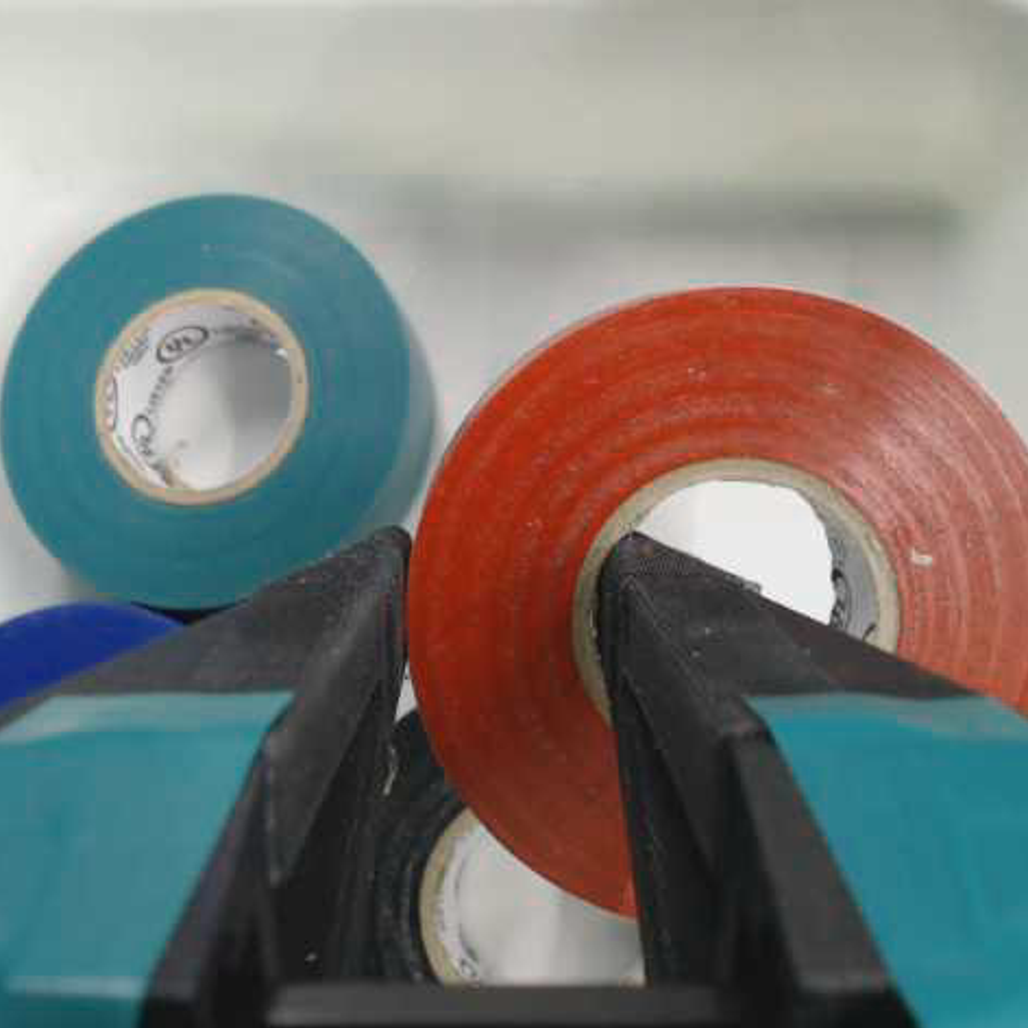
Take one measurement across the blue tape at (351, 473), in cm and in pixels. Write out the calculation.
Physical size ≈ 6.6 cm
Opposite edges: (14, 489), (395, 307)
Size in pixels = √((395 − 14)² + (489 − 307)²) = 422 px
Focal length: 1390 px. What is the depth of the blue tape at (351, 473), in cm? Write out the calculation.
Distance from the camera = focal length × physical size ÷ size in pixels = 1390 × 6.6 ÷ 422 = 21.7 cm
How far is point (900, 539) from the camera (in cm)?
14.1
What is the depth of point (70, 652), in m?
0.216
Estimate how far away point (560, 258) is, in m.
0.242
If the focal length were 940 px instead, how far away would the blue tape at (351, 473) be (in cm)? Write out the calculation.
Distance from the camera = focal length × physical size ÷ size in pixels = 940 × 6.6 ÷ 422 = 14.7 cm
